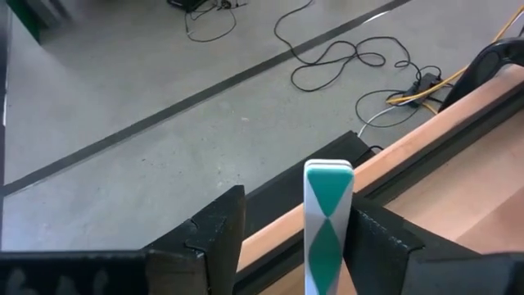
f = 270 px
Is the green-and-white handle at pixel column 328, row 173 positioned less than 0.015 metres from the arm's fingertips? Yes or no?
No.
